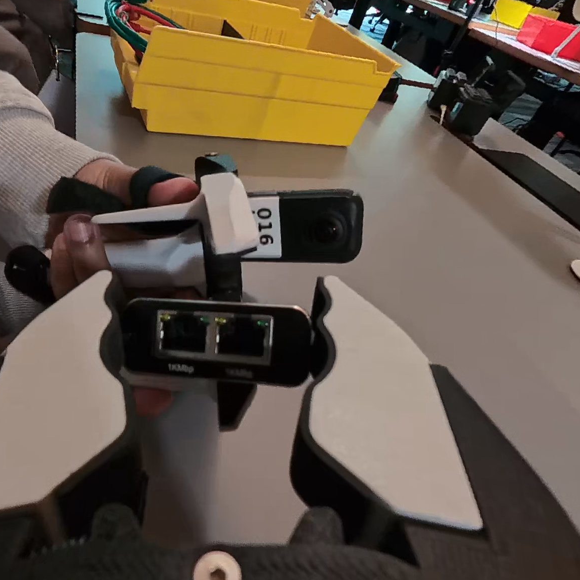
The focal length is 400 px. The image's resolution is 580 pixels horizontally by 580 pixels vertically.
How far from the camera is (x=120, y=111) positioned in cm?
43.8

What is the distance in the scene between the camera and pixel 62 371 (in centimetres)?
7.8

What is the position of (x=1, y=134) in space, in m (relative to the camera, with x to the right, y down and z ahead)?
(-0.185, -0.099, 0.230)

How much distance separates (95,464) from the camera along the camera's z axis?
0.062 m

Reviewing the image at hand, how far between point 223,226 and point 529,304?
1.197 feet

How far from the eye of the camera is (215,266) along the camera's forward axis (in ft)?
0.596

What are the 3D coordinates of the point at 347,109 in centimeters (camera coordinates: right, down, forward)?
(5.9, -21.4, 50.5)

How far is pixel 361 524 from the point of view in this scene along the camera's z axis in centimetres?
6.9

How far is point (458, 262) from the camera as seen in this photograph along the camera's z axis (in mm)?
421

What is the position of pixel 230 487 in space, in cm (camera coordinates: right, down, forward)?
(-3.1, 9.5, 19.1)

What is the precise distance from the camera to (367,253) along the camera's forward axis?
1.261ft

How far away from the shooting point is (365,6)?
1.578m

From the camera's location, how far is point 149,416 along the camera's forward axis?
0.200 m
